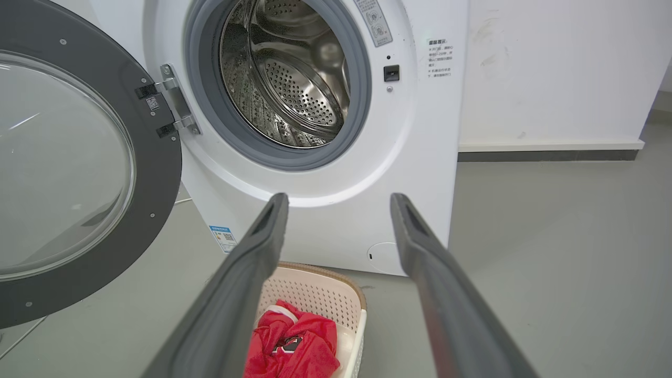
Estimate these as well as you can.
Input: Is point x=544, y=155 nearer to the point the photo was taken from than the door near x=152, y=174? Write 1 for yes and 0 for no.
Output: 0
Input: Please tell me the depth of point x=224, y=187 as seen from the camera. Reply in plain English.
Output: Depth: 59.7 cm.
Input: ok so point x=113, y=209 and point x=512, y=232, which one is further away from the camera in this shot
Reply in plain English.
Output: It would be point x=512, y=232.
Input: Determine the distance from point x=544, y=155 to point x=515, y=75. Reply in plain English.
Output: Close to 31.4 cm.
